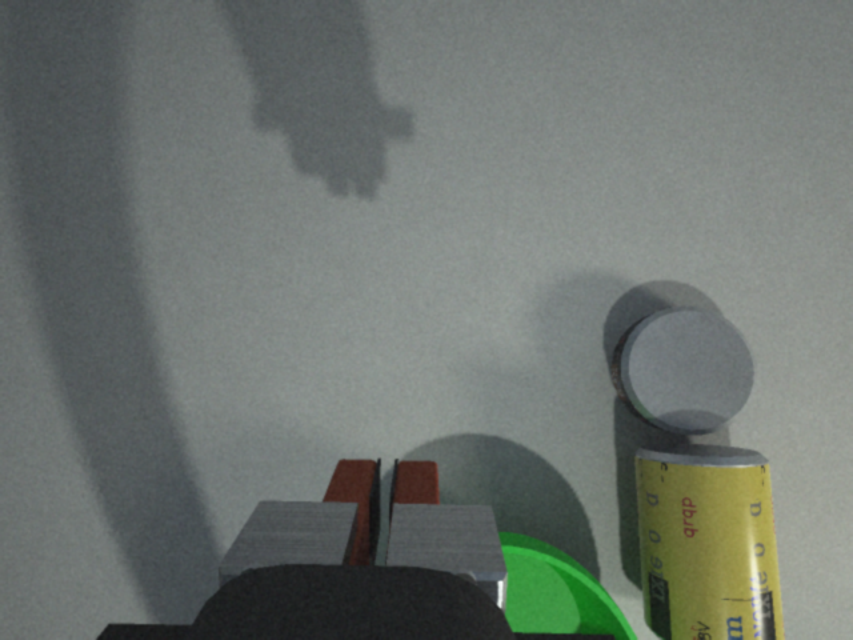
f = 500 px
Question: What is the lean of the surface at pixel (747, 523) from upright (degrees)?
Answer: 75°.

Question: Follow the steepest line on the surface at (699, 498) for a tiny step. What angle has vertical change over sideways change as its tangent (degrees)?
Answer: 23°.

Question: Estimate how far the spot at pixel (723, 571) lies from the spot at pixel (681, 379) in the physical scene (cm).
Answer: 11.1 centimeters.

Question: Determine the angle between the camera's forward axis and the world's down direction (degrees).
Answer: 10°.

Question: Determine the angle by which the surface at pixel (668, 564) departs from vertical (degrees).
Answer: 38°.

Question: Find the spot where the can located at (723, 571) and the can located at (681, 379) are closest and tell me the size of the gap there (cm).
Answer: 0.8 centimeters.

